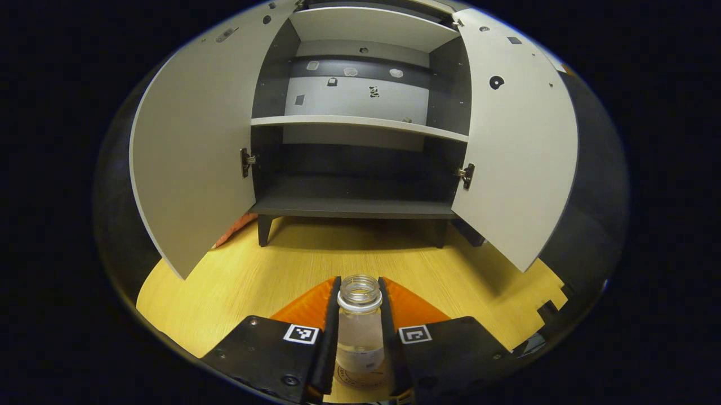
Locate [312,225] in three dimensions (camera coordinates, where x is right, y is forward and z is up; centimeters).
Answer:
(-12.7, 47.0, -6.3)

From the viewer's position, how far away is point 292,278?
297 millimetres

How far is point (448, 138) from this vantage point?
0.996 feet

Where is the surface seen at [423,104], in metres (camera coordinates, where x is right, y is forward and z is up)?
(0.216, 0.497, 0.389)

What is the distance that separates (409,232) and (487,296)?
0.28 meters

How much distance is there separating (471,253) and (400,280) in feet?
0.70

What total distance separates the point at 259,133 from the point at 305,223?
0.957 ft

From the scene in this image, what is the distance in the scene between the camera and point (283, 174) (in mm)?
509

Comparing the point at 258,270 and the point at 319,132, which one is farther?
the point at 319,132

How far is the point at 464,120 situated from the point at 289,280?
1.754 ft

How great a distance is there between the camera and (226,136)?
0.20 m

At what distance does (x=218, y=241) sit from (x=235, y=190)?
0.759 feet

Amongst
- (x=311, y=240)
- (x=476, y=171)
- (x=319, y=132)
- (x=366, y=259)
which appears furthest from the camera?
(x=319, y=132)

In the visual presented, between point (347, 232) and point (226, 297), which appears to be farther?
point (347, 232)

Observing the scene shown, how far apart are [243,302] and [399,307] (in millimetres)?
289

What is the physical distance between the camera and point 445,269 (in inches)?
12.99

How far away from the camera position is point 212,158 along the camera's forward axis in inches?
6.82

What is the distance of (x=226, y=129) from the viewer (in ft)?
0.62

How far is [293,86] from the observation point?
0.43 meters

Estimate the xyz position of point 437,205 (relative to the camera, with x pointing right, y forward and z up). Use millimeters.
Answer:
(174, 375, -1)

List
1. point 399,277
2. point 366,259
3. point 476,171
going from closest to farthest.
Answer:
point 476,171
point 399,277
point 366,259

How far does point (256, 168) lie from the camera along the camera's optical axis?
316mm
